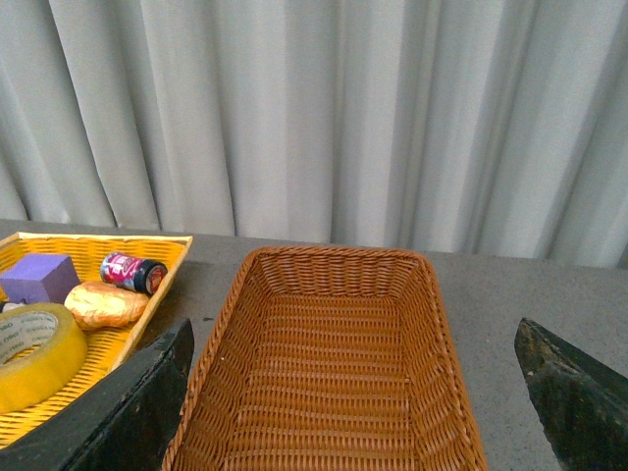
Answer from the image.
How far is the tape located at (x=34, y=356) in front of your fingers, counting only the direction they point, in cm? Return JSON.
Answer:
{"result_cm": 20.2}
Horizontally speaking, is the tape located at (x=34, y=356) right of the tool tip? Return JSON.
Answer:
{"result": false}
